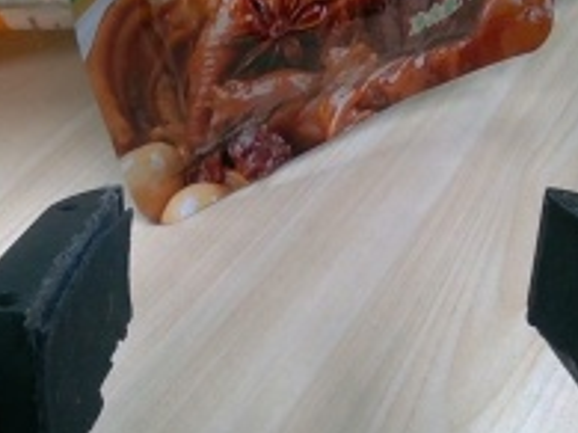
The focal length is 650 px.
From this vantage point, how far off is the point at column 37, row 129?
About 9.0 inches from the camera.
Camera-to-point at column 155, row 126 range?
Close to 7.6 inches.
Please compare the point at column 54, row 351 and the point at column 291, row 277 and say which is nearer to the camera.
The point at column 54, row 351 is nearer the lens.
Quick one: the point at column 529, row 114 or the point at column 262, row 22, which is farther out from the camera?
Looks like the point at column 529, row 114.
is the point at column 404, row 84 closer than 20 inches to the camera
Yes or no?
Yes.
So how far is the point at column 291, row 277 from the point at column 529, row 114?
Just about 4.8 inches.
